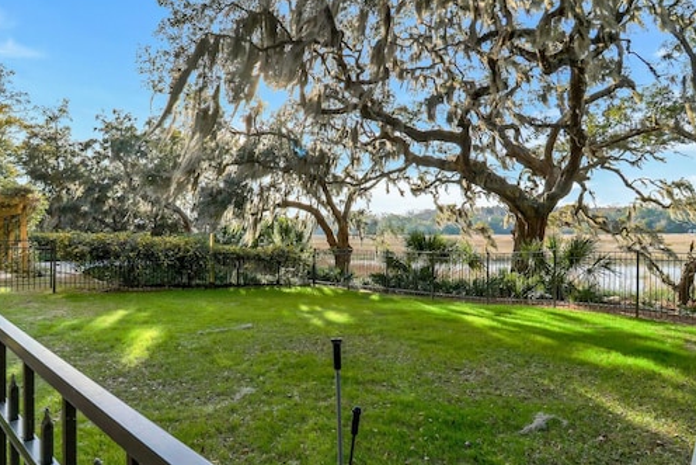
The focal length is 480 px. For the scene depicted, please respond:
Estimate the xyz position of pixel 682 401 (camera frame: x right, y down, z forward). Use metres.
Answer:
(2.96, 1.49, 4.29)

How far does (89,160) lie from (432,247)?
1578 cm

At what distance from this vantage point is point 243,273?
13.0m

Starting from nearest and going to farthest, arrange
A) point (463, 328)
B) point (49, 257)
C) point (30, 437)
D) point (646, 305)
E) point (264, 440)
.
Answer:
1. point (30, 437)
2. point (264, 440)
3. point (463, 328)
4. point (646, 305)
5. point (49, 257)

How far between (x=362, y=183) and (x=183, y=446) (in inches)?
534

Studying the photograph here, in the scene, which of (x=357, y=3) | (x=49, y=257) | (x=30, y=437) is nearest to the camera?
(x=30, y=437)

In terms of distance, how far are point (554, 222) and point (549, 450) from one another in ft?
39.5

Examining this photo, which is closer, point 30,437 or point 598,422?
point 30,437

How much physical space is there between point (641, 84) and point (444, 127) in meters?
4.16

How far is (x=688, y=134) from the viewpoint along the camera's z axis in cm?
984

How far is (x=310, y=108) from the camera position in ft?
28.6

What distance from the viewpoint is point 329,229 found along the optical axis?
16113mm

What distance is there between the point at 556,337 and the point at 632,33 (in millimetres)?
6219

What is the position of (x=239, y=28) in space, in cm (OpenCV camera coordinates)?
(-166, -310, 747)

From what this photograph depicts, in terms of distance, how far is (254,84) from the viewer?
756 cm

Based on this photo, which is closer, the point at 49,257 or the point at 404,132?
the point at 404,132

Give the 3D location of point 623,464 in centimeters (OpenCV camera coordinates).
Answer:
(181, 152, 316)

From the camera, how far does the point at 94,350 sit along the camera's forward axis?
559 centimetres

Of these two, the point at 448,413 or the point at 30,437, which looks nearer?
the point at 30,437

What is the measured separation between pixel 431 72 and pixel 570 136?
10.6 ft

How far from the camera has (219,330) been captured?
6.84 metres

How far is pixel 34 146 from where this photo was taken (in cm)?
2076

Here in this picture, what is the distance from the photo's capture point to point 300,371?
4.94 m
